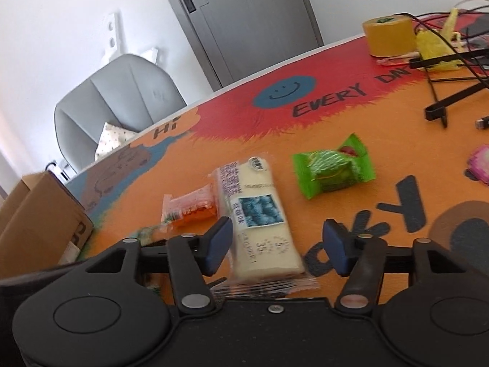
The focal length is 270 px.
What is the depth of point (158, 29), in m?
1.548
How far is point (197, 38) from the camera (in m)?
1.655
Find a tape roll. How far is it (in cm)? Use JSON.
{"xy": [389, 35], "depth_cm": 33.4}
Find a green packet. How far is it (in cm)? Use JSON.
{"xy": [321, 170], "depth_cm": 19.2}
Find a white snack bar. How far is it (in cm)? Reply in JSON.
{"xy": [264, 252], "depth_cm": 15.4}
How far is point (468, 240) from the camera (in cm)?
13.0
